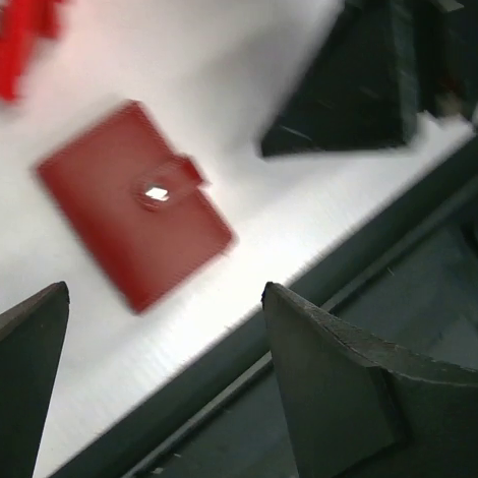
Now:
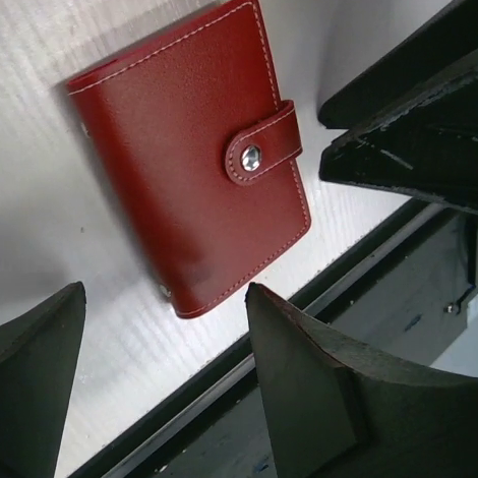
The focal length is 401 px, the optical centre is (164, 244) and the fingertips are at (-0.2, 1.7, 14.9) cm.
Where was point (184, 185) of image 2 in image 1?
[112, 215]
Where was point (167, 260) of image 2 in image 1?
[116, 270]
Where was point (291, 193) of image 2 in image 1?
[204, 213]
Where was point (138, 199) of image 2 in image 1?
[84, 229]
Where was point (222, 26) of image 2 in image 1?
[119, 121]
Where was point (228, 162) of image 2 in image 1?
[139, 196]
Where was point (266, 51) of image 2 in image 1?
[153, 129]
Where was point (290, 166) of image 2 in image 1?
[195, 194]
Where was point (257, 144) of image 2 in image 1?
[159, 182]
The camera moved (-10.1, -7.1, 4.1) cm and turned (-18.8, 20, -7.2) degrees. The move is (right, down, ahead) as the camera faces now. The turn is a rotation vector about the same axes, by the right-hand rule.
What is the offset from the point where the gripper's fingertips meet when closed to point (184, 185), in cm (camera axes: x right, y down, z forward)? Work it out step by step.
Same point in image 1: (112, 215)
Lens distortion: small
Without the rotation = (112, 215) rotated by (18.8, -20, 7.2) degrees = (-43, 42)
Shift in x = -43 - 184 = -227 px
Pixels from centre = -43 - 164 = -207 px
Depth = (focal length * move right - pixels from centre * move ahead) / shift = (401 * (-10.1) - (-207) * 4.1) / (-227) = (-4050.1 - (-848.7)) / (-227) = -3201.4 / (-227) = 14.1 cm
Right of the camera = (x - centre x) * depth / focal length = (184 - 164) * 14.1 / 401 = 0.7 cm
Down from the camera = (y - centre y) * depth / focal length = (185 - 244) * 14.1 / 401 = -2.1 cm
Offset = (right, down, depth) - fingertips = (0.7, -2.1, 14.1) - (-0.2, 1.7, 14.9) = (0.9, -3.8, -0.8) cm
If I closed now, would that point be between the fingertips? no
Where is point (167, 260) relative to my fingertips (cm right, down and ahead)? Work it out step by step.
Same point in image 1: (116, 270)
Lens distortion: small
Without the rotation = (116, 270) rotated by (18.8, -20, 7.2) degrees = (-39, 113)
Shift in x = -39 - 167 = -206 px
Pixels from centre = -39 - 164 = -203 px
Depth = (focal length * move right - pixels from centre * move ahead) / shift = (401 * (-10.1) - (-203) * 4.1) / (-206) = (-4050.1 - (-832.3)) / (-206) = -3217.8 / (-206) = 15.6 cm
Right of the camera = (x - centre x) * depth / focal length = (167 - 164) * 15.6 / 401 = 0.1 cm
Down from the camera = (y - centre y) * depth / focal length = (260 - 244) * 15.6 / 401 = 0.6 cm
Offset = (right, down, depth) - fingertips = (0.1, 0.6, 15.6) - (-0.2, 1.7, 14.9) = (0.3, -1.1, 0.7) cm
If I closed now, would that point be between the fingertips? maybe
